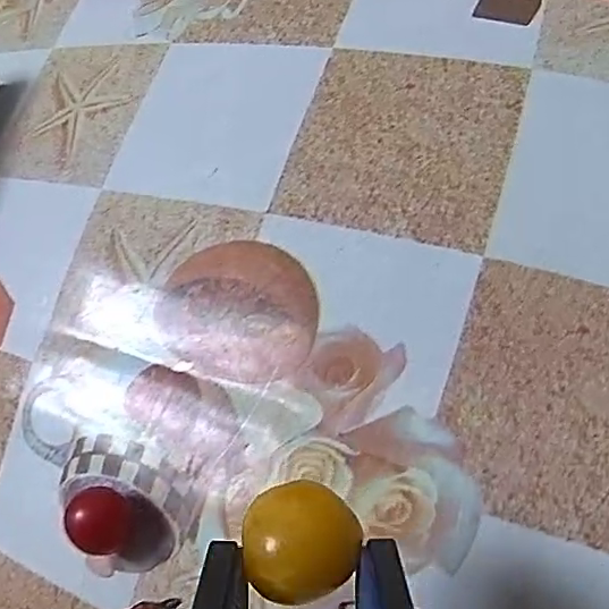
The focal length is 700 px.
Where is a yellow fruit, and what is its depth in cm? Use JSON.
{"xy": [304, 538], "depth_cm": 11.6}
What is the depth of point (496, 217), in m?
0.178
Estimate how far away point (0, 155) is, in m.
0.256
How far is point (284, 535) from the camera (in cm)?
11.7
